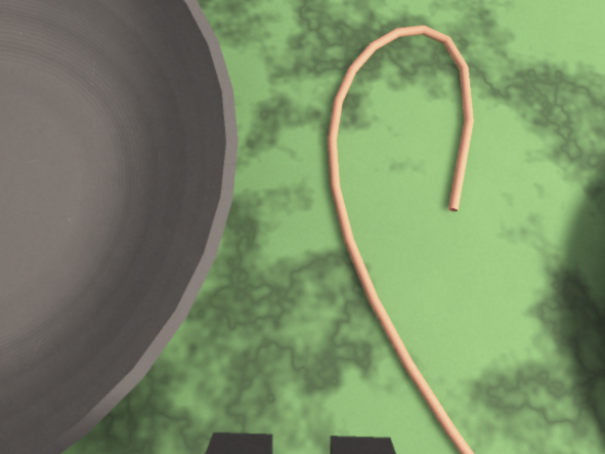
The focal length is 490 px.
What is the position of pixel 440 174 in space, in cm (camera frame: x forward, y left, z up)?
(16.8, -4.7, 1.8)

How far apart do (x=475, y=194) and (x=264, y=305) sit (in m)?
0.080

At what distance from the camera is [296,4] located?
0.183 metres

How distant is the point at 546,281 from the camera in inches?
6.31

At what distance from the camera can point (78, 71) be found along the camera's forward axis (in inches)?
6.29

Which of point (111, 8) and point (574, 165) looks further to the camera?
point (574, 165)

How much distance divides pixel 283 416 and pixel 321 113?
0.326 feet

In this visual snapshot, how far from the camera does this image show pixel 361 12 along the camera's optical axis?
0.184 m

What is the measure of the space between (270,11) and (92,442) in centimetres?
15.4

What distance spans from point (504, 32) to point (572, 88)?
0.033m

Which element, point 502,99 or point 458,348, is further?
point 502,99

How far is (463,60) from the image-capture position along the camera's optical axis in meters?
0.178

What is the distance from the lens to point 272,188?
16.2 centimetres

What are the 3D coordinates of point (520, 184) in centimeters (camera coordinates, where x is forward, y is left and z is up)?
(16.9, -7.5, 1.4)

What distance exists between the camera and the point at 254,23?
0.587 ft

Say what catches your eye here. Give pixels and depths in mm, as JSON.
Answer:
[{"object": "bowl", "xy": [59, 192], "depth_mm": 151}]

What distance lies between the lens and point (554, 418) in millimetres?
148
